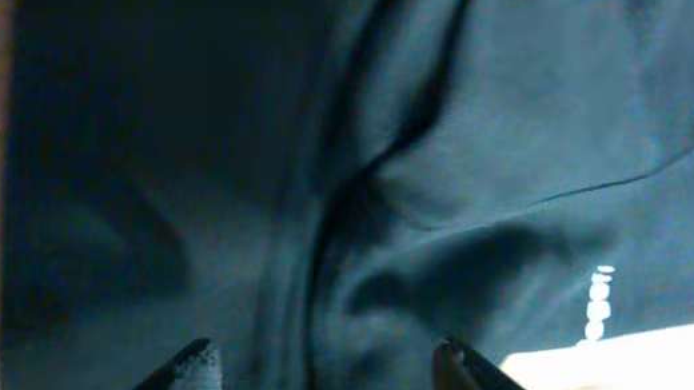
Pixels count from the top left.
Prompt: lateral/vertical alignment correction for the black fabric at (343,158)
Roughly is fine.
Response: 1 centimetre to the right and 3 centimetres up

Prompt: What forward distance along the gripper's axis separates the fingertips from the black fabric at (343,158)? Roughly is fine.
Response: 5 centimetres

